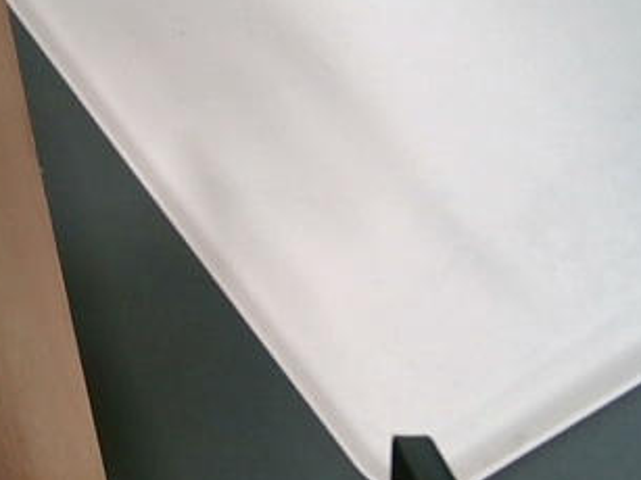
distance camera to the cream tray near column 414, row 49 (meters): 0.362
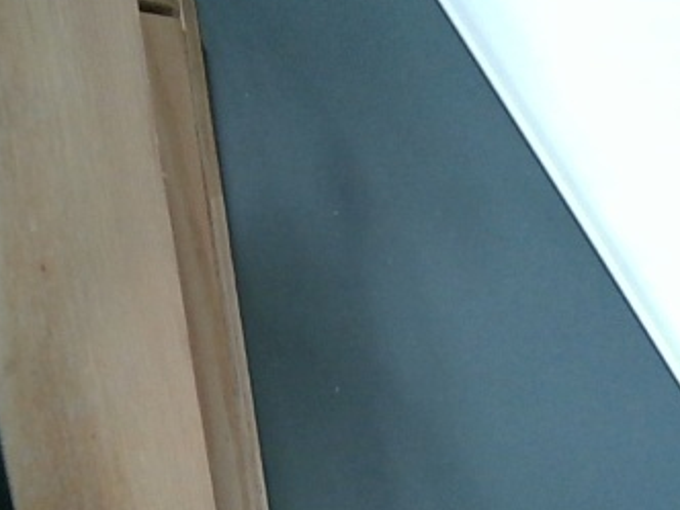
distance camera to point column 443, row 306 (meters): 0.365
